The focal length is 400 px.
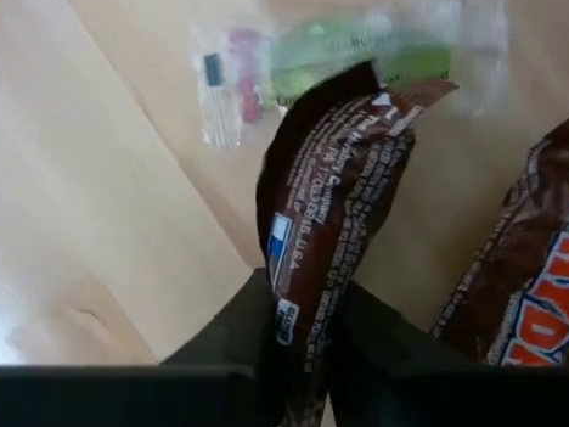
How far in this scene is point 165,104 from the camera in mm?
116

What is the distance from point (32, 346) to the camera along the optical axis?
128mm

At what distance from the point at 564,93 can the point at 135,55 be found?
0.120m

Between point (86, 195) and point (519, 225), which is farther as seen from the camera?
point (86, 195)

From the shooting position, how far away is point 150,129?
117 mm

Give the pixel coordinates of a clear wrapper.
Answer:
(339, 54)

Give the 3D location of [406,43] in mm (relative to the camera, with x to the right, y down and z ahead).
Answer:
(33, -47, 110)

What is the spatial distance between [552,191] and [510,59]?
39 mm

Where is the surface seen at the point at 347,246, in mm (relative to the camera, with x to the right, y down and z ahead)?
(12, 6, 77)

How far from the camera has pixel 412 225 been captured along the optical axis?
115mm

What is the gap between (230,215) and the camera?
119 mm

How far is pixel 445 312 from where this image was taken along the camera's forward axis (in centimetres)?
10.3

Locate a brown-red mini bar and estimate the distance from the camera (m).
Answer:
(334, 186), 0.075 m

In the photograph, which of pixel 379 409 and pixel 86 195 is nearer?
pixel 379 409

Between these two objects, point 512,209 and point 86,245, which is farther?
point 86,245

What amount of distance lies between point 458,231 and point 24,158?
0.443 ft

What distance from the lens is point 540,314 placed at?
9.6 cm

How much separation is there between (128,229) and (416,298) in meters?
0.090

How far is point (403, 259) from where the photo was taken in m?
0.117
